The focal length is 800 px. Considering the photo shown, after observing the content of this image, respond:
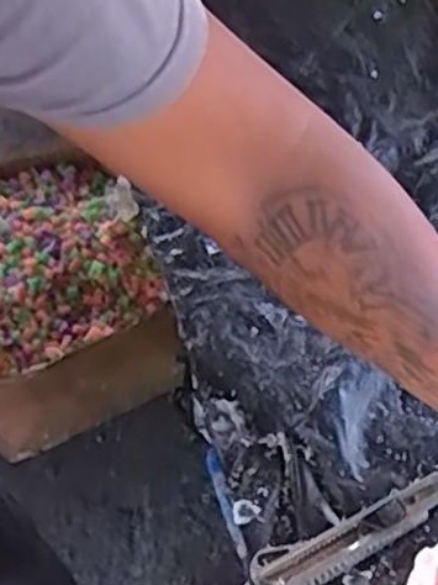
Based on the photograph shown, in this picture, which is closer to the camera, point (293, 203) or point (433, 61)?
point (293, 203)

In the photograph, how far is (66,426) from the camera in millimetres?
1306

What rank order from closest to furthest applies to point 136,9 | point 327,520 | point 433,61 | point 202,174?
point 136,9, point 202,174, point 327,520, point 433,61

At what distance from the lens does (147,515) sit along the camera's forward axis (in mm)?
1279

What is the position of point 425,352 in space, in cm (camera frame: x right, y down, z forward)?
(10.1, 2.9, 38.1)

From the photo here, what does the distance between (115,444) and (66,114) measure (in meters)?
1.090

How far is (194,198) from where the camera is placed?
36.6 cm

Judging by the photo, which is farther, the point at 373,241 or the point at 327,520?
the point at 327,520

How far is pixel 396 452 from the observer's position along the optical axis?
546 mm

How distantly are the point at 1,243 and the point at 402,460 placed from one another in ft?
3.072

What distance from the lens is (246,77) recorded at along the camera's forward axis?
344 mm

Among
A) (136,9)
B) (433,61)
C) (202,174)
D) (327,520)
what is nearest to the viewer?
(136,9)

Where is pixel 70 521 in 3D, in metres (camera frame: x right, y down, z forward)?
(-0.236, 0.370, 1.303)

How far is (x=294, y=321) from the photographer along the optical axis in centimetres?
61.1

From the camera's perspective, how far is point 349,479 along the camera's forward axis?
1.754 ft

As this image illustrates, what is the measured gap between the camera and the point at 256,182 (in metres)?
0.358

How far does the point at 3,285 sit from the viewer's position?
1288 mm

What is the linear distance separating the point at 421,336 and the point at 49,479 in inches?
42.01

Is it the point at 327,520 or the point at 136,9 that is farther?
the point at 327,520

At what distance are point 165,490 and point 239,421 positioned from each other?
0.751m

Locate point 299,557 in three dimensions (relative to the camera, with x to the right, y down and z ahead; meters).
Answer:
(0.052, 0.171, 0.504)

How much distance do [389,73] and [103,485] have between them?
0.857 metres

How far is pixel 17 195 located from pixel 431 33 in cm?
84.1
